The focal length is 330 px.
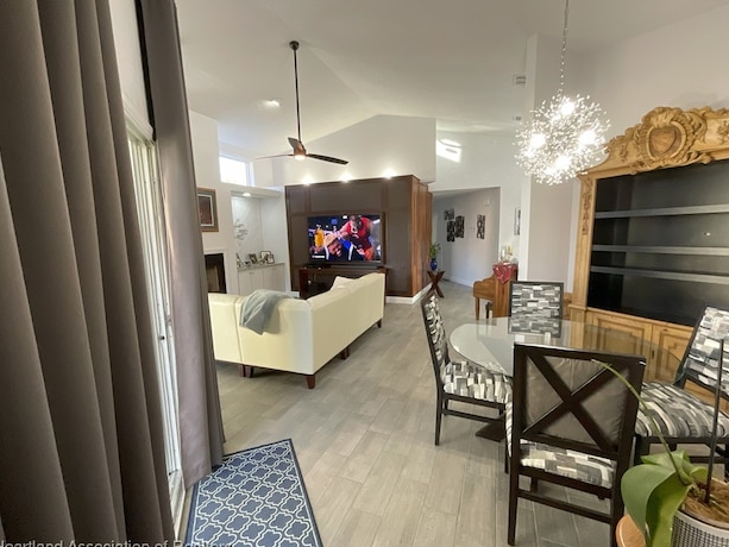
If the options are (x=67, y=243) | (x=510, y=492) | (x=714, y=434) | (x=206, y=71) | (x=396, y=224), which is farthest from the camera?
(x=396, y=224)

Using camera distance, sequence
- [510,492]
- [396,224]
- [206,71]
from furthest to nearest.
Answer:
[396,224] > [206,71] > [510,492]

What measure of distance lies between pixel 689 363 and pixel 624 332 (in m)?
0.73

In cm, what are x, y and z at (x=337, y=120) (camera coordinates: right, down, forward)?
(-51, -287, 622)

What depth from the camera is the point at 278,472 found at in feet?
6.50

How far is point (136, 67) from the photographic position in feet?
5.43

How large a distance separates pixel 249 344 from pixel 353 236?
4.08m

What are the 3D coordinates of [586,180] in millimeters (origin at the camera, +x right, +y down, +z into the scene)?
(2064, -865, 3023)

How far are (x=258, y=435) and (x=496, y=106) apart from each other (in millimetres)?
5071

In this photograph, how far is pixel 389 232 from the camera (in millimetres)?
6634

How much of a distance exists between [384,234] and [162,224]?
506 cm

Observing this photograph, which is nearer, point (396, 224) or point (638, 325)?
point (638, 325)

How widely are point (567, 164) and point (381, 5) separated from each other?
2044mm

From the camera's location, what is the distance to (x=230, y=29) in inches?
130

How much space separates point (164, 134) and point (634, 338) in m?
3.34

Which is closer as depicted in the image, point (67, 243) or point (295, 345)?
point (67, 243)

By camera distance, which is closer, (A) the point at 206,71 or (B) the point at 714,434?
(B) the point at 714,434

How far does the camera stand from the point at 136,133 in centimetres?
172

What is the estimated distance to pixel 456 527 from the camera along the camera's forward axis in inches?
62.0

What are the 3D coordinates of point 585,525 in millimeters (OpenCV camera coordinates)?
(1076, 1223, 1561)

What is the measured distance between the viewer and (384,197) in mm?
6591

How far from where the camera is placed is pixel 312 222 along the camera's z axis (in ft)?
23.5

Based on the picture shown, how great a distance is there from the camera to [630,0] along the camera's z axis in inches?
96.4
